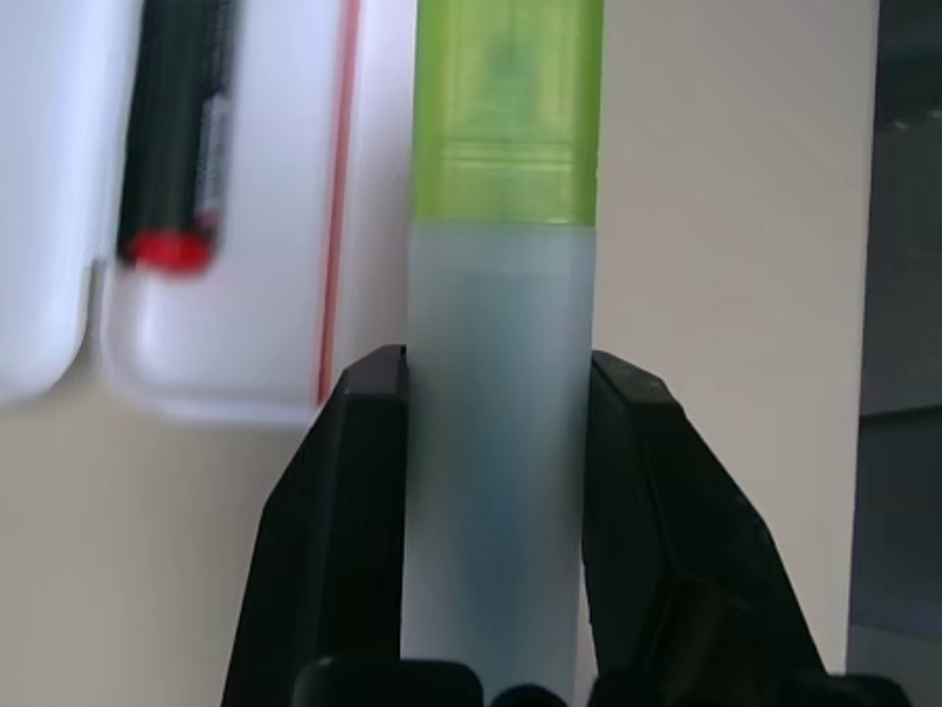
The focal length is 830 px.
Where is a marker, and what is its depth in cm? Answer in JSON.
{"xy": [176, 165], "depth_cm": 17.7}
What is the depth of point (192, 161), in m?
0.179
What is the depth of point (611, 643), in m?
0.094
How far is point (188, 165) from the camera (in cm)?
17.8
